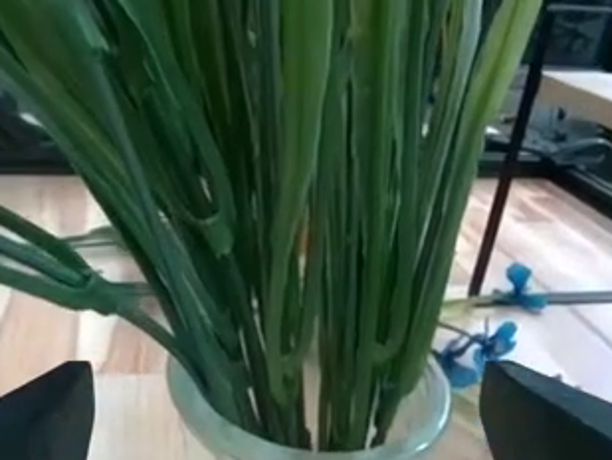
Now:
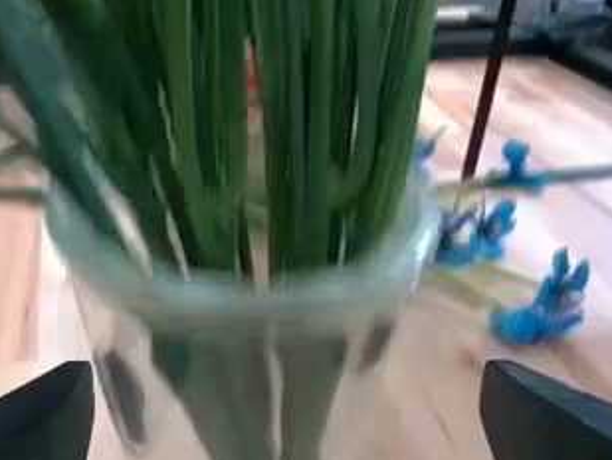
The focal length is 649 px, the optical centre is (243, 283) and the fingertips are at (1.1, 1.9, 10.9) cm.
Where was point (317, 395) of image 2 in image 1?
out of view
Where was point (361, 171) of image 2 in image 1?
[396, 342]
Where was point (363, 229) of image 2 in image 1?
[396, 385]
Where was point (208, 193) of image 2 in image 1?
[280, 352]
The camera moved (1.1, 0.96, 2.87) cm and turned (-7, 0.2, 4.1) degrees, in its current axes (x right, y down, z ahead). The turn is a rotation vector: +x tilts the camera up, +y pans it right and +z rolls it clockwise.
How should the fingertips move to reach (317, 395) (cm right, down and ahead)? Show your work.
In image 1: out of view, so can't triangulate
Depth ≈ 10.4 cm
Right of the camera = (x - centre x) * depth / focal length = (317 - 243) * 10.4 / 649 = 1.2 cm
Down from the camera = (y - centre y) * depth / focal length = (395 - 283) * 10.4 / 649 = 1.8 cm
From the fingertips = (right, down, depth) - fingertips = (1.2, 1.8, 10.4) - (1.1, 1.9, 10.9) = (0.1, -0.1, -0.5) cm
If I closed now, would that point be between the fingertips? yes
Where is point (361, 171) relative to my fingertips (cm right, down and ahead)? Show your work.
In image 1: (396, 342)
Lens distortion: small
Corrected for the turn = (396, 342) rotated by (7, -0.2, -4.1) degrees = (394, 252)
Parallax in y = 252 - 171 = 81 px
Pixels from centre = 252 - 283 = -31 px
Depth = (focal length * move down - pixels from centre * move ahead) / parallax = (649 * 0.96 - (-31) * 2.87) / 81 = (623.04 - (-88.97)) / 81 = 712.01 / 81 = 8.8 cm
Right of the camera = (x - centre x) * depth / focal length = (361 - 243) * 8.8 / 649 = 1.6 cm
Down from the camera = (y - centre y) * depth / focal length = (171 - 283) * 8.8 / 649 = -1.5 cm
From the fingertips = (right, down, depth) - fingertips = (1.6, -1.5, 8.8) - (1.1, 1.9, 10.9) = (0.5, -3.4, -2.1) cm
If I closed now, would that point be between the fingertips? no
